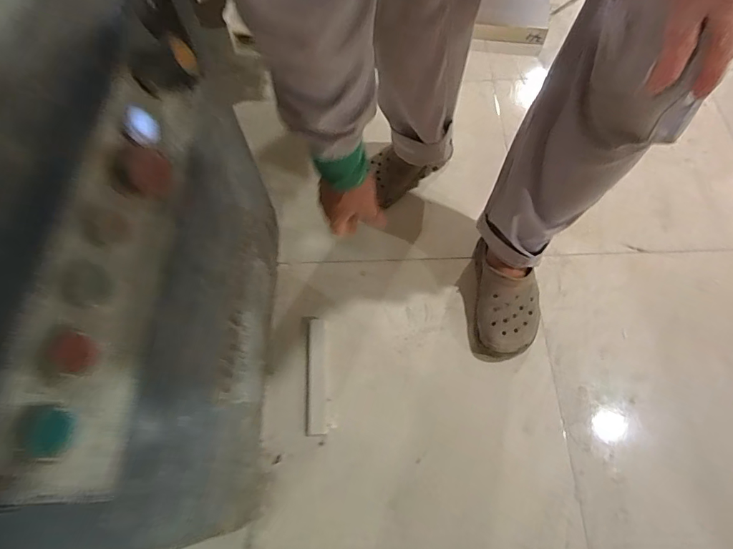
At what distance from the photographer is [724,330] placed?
0.769 metres

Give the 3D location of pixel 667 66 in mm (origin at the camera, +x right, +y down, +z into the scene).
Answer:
(268, -185, 376)

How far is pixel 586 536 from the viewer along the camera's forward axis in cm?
63.2

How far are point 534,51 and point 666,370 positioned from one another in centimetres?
81.1

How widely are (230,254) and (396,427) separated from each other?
0.422 metres

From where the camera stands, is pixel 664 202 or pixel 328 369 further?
pixel 664 202

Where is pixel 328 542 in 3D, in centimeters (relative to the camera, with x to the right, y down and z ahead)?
(-5.8, 40.6, 63.9)

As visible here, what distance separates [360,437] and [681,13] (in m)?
0.658

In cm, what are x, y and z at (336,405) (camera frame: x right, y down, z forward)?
(-5.1, 22.4, 71.8)

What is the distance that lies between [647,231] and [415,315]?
509mm

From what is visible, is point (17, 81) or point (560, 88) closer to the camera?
point (17, 81)

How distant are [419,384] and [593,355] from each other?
12.41 inches

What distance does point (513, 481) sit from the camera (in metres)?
0.667

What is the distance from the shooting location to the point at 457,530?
0.647 m

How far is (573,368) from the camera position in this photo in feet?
2.403

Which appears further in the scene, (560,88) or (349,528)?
(349,528)

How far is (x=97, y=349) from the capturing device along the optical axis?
0.274 m

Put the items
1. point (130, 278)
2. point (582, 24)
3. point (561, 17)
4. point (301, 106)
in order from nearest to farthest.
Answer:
point (130, 278) → point (301, 106) → point (582, 24) → point (561, 17)

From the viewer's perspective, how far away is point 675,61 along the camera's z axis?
0.367 m

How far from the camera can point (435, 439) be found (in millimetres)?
701

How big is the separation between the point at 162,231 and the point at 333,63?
0.204 meters

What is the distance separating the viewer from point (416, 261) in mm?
830

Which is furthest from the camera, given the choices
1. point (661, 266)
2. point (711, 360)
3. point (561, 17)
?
point (561, 17)
